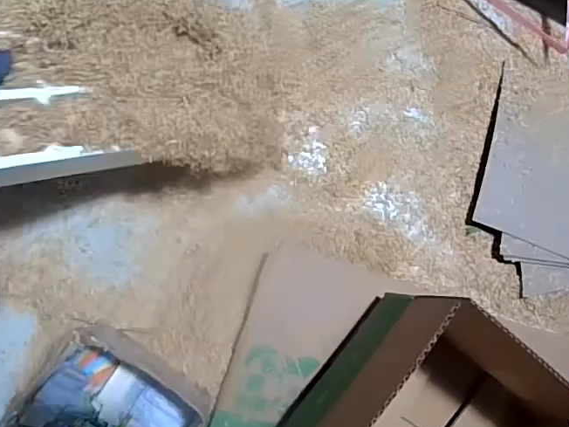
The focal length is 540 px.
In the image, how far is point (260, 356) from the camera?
0.554 meters

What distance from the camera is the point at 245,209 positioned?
606mm

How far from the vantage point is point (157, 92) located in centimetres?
48.0

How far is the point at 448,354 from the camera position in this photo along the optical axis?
55.5 cm

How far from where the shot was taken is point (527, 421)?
21.85 inches

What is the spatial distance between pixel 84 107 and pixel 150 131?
65mm

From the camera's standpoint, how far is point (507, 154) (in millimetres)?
632

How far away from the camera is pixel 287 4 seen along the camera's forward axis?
652 mm

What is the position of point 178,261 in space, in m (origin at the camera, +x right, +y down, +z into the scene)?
(-0.118, 0.053, 0.589)

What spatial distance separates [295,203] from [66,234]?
267mm

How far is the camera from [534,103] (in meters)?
0.650

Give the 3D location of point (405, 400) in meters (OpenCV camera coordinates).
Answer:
(0.133, 0.202, 0.548)

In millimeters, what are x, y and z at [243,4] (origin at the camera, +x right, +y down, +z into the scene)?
(-49, -263, 639)

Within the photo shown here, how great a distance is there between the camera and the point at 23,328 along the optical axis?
22.05 inches
